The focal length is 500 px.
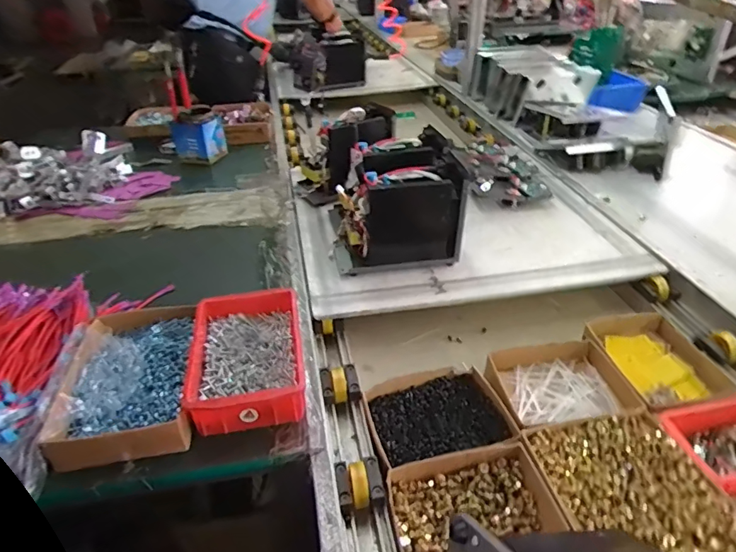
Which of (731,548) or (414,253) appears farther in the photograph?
(414,253)

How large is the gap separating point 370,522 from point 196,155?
1049mm

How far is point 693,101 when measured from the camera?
5.191 ft

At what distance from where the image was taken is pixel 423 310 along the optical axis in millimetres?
830

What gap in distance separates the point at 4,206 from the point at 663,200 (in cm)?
139.2

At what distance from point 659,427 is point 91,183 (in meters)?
1.185

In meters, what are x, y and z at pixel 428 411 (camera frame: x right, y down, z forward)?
(0.081, 0.181, 0.663)

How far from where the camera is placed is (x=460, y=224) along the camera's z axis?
82.2 centimetres

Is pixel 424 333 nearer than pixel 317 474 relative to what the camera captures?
No

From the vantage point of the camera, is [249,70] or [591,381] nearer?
[591,381]

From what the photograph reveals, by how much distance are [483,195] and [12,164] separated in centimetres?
102.9

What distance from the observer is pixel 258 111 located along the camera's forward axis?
1465 millimetres

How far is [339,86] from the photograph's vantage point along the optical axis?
6.179 ft

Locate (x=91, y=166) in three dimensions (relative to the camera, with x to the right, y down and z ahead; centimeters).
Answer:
(-65.1, -25.7, 117.1)

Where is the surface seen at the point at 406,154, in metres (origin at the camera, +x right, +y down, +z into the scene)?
(0.070, -0.221, 0.901)

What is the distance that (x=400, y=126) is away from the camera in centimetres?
178.3

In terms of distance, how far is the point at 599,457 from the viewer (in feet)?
1.905

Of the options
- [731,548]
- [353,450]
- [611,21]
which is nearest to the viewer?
[731,548]

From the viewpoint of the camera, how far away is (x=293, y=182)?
3.873ft

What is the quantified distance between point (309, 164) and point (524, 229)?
0.486 m

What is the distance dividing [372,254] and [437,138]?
265 millimetres

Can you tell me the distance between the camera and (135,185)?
1.158m

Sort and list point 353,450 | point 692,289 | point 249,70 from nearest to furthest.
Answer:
point 353,450, point 692,289, point 249,70
